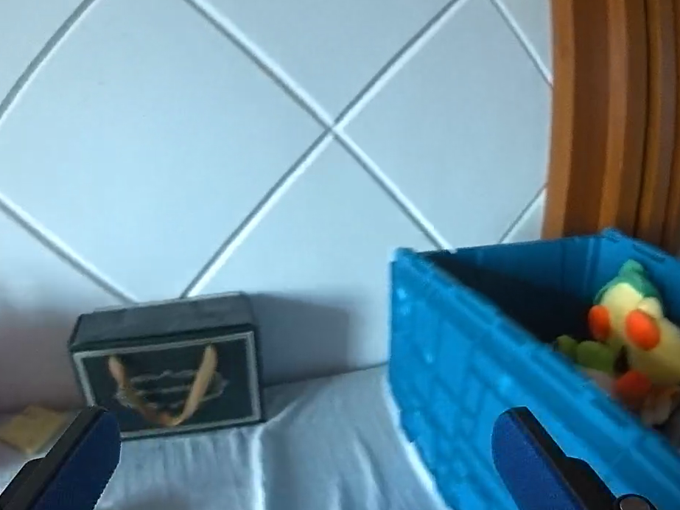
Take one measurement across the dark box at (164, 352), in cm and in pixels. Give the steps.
Real size ≈ 20.6 cm
Opposite edges: (158, 302), (174, 433)
Apparent size = √((174 - 158)² + (433 - 302)²) = 132 px
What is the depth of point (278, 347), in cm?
81.5
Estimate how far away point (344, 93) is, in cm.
69.1
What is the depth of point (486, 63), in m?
0.735
